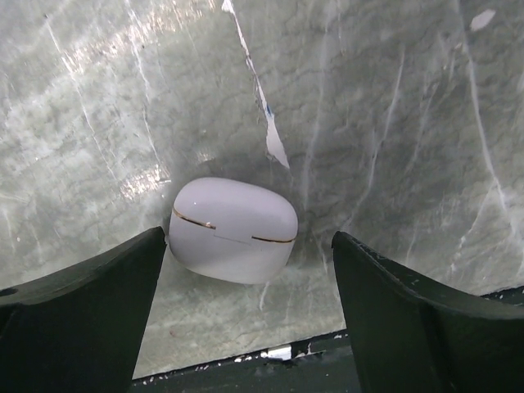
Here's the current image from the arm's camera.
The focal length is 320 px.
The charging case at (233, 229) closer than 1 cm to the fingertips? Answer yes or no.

no

